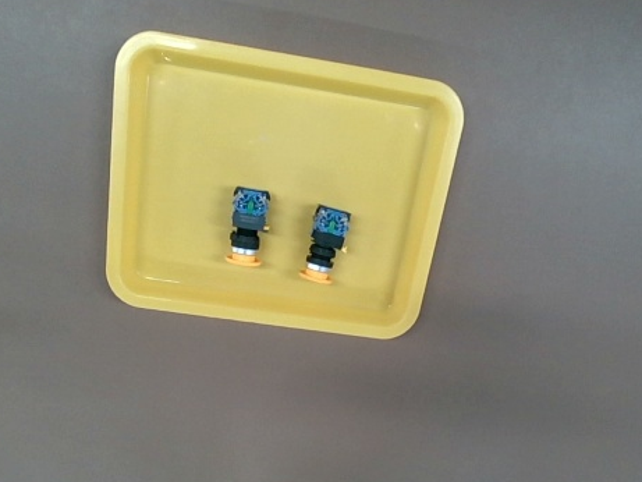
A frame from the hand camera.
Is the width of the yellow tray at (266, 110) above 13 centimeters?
Yes
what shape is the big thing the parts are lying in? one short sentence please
it's a rectangle with rounded corners.
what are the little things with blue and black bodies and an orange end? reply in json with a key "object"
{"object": "they look like electrical push button switches"}
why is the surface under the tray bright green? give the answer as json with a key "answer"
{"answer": "it isn't bright green, the surface under the tray is a plain brownish grey"}
